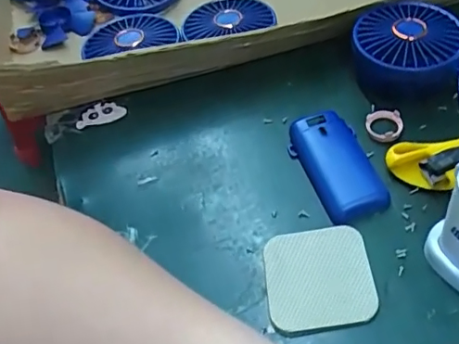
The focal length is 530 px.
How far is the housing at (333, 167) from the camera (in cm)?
38.0
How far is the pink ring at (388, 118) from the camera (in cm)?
40.8
